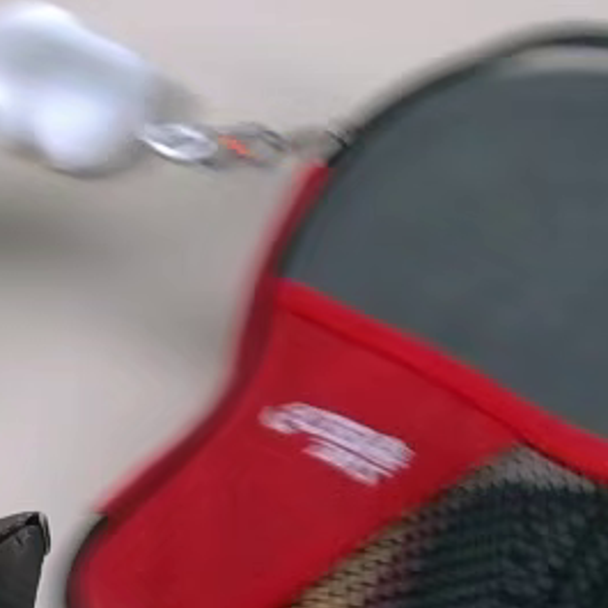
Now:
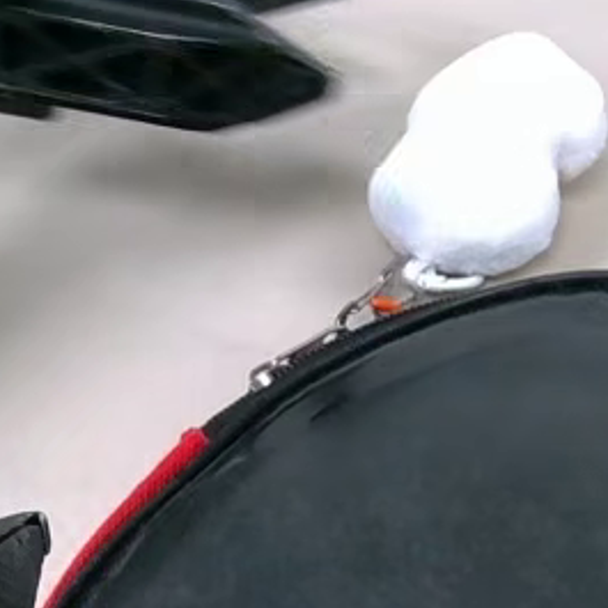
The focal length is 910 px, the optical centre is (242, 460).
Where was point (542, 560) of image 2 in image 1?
[505, 191]
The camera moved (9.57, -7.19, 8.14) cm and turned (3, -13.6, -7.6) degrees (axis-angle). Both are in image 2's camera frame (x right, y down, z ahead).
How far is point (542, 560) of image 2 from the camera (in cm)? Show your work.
Same point in image 1: (505, 191)
Lens distortion: small
Corrected for the turn = (505, 191) rotated by (-3, 13.6, 7.6) degrees = (790, 271)
Disparity in y = 271 - 560 = -289 px
Pixels from centre = 271 - 460 = -189 px
Depth = (focal length · move down - pixels from centre · move ahead) / disparity = (910 · (-7.19) - (-189) · 8.14) / (-289) = (-6542.9 - (-1538.46)) / (-289) = -5004.44 / (-289) = 17.3 cm
